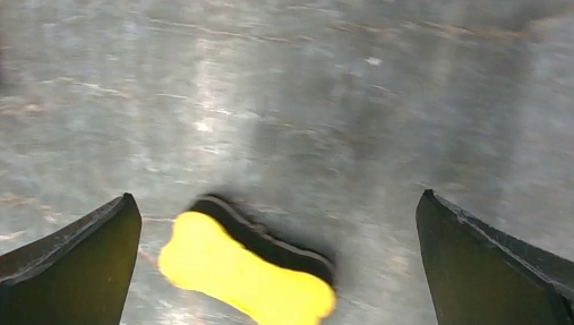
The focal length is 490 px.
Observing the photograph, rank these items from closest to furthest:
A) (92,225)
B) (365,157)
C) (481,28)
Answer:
(92,225) → (481,28) → (365,157)

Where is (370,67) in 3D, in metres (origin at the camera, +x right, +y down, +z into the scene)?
(0.031, -0.036, 0.183)

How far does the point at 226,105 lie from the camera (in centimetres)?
20.0

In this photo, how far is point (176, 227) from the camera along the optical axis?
7.92 inches

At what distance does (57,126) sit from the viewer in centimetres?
22.0

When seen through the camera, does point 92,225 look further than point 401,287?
No

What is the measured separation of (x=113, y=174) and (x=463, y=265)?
16.2 cm

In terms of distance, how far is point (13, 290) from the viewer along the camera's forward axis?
0.080 meters

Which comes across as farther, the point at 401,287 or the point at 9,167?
the point at 9,167

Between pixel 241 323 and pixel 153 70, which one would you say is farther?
pixel 241 323

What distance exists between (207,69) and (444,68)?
0.300ft

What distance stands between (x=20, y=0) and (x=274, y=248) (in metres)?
0.151

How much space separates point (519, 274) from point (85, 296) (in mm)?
89

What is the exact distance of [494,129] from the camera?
18.1 centimetres

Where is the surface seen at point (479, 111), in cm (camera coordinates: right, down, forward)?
(7.1, -1.9, 18.0)

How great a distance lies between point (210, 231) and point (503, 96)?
0.401 ft

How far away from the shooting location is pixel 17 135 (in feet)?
0.740

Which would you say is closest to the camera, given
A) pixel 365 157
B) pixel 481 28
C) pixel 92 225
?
pixel 92 225

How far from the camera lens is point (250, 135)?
20.1 cm

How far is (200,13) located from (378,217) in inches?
4.27

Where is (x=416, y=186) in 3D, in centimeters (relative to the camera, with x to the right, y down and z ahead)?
(5.1, 0.9, 19.3)

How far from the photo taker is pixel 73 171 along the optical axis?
0.225 m

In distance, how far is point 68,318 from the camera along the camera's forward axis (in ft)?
0.329
